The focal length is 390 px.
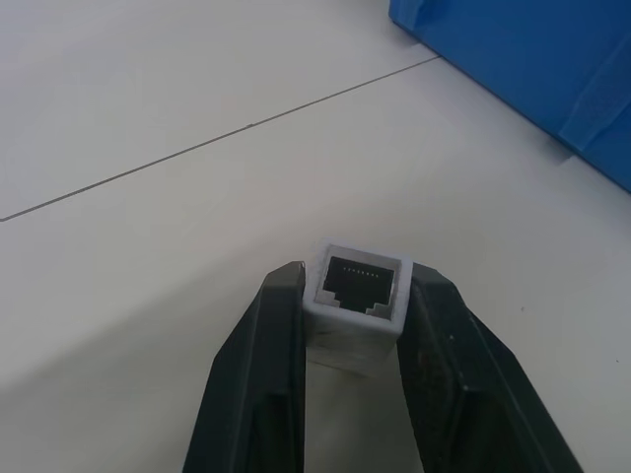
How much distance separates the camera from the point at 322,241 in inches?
3.30

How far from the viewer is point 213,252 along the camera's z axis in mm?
119

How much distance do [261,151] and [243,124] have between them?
16mm

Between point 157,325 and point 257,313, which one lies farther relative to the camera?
point 157,325

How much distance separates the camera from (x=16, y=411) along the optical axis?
9.3 centimetres

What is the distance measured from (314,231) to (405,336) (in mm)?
54

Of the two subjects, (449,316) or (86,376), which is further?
(86,376)

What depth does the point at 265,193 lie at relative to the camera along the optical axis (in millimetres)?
133

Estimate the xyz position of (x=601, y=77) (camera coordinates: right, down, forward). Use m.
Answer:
(0.092, -0.052, 0.124)

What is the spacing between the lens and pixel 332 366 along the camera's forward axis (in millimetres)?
94

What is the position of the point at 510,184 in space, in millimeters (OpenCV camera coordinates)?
(72, -20, 143)

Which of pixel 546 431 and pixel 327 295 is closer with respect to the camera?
pixel 546 431

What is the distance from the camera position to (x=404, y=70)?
17.8cm

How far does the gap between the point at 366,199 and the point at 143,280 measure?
0.075m

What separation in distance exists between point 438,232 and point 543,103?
0.073 metres

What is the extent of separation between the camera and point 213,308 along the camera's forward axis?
10.8 centimetres

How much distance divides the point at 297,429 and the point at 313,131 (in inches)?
4.54

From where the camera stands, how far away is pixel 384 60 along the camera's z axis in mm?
181

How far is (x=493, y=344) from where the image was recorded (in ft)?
0.214

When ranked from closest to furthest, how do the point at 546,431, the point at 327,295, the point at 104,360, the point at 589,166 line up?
the point at 546,431, the point at 327,295, the point at 104,360, the point at 589,166

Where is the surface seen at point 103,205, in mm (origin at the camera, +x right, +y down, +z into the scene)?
(-70, -11, 128)

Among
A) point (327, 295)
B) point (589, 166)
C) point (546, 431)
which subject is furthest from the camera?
point (589, 166)
